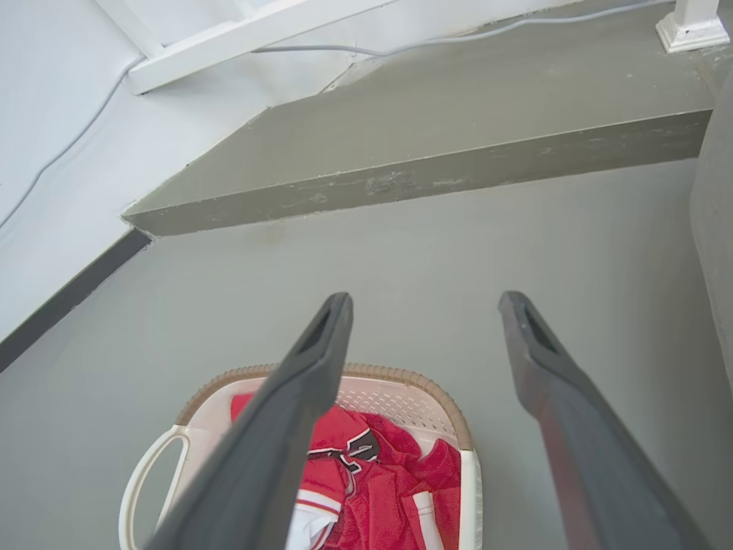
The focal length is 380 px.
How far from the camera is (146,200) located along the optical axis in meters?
0.80

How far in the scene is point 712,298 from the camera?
237mm

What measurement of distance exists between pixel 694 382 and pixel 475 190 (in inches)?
13.92

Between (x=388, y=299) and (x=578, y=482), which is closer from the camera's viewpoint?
(x=578, y=482)

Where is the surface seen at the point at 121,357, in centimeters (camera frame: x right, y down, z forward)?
(-42.5, 14.5, 69.6)

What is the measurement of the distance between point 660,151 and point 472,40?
379mm

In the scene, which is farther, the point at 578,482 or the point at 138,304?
the point at 138,304

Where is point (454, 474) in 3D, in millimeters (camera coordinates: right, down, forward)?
(84, 191, 349)

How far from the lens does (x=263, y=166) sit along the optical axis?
686 millimetres

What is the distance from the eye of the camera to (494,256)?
1.544 feet

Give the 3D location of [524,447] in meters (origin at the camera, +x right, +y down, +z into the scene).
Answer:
(0.153, 0.168, 0.346)

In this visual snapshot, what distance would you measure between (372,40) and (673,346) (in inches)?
28.24

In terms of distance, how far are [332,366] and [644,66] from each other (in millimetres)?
582

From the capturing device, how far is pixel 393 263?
1.769ft

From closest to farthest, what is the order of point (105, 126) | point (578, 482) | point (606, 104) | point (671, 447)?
point (578, 482) < point (671, 447) < point (606, 104) < point (105, 126)

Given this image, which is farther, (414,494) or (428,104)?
(428,104)

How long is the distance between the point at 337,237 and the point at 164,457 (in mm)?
392

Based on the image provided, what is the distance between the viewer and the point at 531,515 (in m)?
0.32

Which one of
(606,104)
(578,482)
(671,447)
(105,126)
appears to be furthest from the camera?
(105,126)

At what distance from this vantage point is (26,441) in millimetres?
689

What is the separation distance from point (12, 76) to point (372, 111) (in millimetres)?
557

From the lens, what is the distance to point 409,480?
34.7 centimetres

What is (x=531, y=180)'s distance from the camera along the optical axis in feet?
1.65
